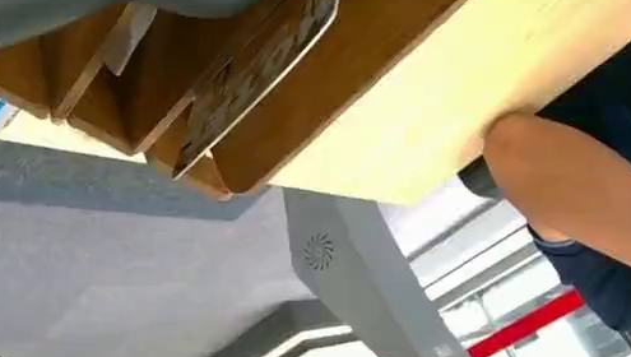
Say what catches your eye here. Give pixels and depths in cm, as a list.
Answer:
- card (259, 50): 13.0 cm

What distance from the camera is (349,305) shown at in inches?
48.70

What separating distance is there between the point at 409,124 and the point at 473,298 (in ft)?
12.400

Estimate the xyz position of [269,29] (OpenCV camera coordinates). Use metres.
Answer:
(-0.011, -0.034, 0.132)

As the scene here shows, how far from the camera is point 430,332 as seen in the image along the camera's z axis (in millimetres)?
1204

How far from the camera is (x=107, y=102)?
16.7 cm

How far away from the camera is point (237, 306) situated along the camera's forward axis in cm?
290.0

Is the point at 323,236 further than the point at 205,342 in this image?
No

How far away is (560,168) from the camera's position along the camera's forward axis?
1.683 ft

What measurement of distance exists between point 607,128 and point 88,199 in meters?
1.423

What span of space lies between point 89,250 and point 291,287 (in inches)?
53.56

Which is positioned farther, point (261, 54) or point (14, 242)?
point (14, 242)

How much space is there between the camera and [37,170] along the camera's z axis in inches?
56.05

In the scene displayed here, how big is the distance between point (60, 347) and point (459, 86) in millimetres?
2470

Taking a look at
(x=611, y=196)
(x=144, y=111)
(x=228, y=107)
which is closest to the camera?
(x=228, y=107)

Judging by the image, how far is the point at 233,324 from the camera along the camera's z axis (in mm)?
3118

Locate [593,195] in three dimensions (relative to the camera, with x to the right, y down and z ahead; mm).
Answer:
(241, 16, 490)

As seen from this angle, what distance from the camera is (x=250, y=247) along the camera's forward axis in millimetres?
2351
